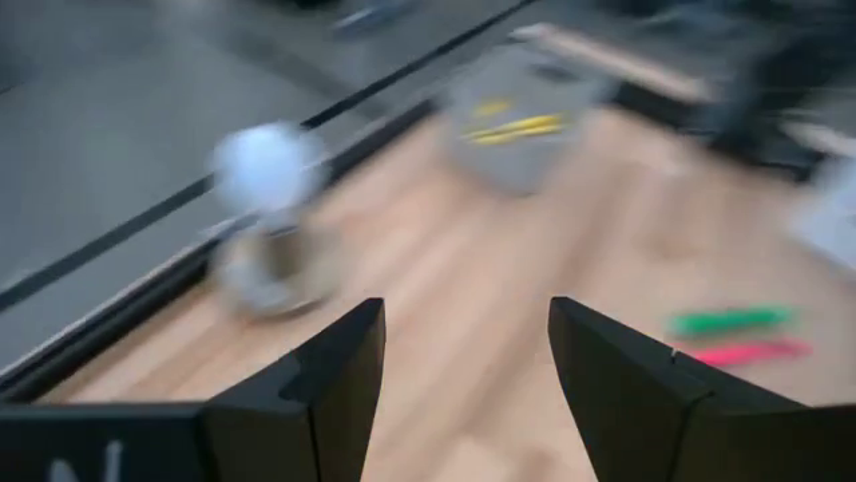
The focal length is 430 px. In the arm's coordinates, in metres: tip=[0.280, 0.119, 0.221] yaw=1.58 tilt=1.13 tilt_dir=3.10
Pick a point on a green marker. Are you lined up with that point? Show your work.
Green marker: at (712, 322)
Going straight down, the gripper lands: below the picture
Offset right in the picture ≈ 0.266 m
Offset up in the picture ≈ 0.159 m
Picture right, in the arm's axes = (cos(yaw), sin(yaw)) = (cos(1.58), sin(1.58)) = (-0.009, 1.000)
Picture up, in the arm's axes = (-sin(yaw), cos(yaw)) = (-1.000, -0.009)
Move = offset right · picture right + offset up · picture up = 0.266 · (-0.009, 1.000) + 0.159 · (-1.000, -0.009) = (-0.161, 0.265) m
Target = tip + move = (0.280, 0.119) + (-0.161, 0.265) = (0.119, 0.384) m
Length of the move = √((-0.161)² + 0.265²) = 0.310 m
Lined up (within 0.02 m)? 0.310 ≥ 0.02, so no
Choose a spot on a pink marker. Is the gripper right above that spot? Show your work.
Pink marker: at (738, 354)
Going straight down, the gripper lands: below the picture
Offset right in the picture ≈ 0.282 m
Offset up in the picture ≈ 0.130 m
Picture right, in the arm's axes = (cos(yaw), sin(yaw)) = (cos(1.58), sin(1.58)) = (-0.009, 1.000)
Picture up, in the arm's axes = (-sin(yaw), cos(yaw)) = (-1.000, -0.009)
Move = offset right · picture right + offset up · picture up = 0.282 · (-0.009, 1.000) + 0.130 · (-1.000, -0.009) = (-0.133, 0.281) m
Target = tip + move = (0.280, 0.119) + (-0.133, 0.281) = (0.147, 0.400) m
Length of the move = √((-0.133)² + 0.281²) = 0.311 m
Lined up (within 0.02 m)? 0.311 ≥ 0.02, so no
